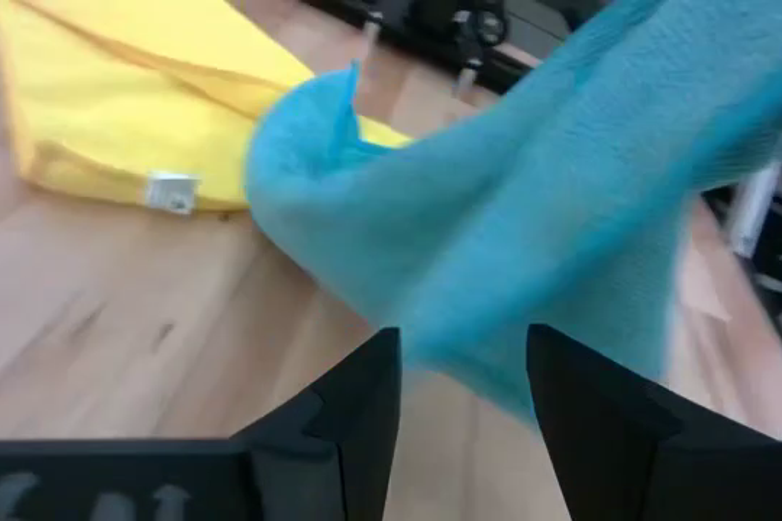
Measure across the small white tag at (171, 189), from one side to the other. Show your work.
Actual span ~ 1.8 cm
Edges: (168, 210), (174, 173)
Span in pixels = sqrt((174 - 168)**2 + (210 - 173)**2) = 37 px
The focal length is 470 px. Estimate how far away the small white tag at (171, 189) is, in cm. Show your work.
Depth = focal length * actual span / span in pixels = 470 * 1.8 / 37 = 22.9 cm
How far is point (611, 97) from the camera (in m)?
0.111
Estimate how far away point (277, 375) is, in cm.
19.5
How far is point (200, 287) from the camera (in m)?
0.209
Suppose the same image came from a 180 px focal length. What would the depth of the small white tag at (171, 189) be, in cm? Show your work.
Depth = focal length * actual span / span in pixels = 180 * 1.8 / 37 = 8.8 cm
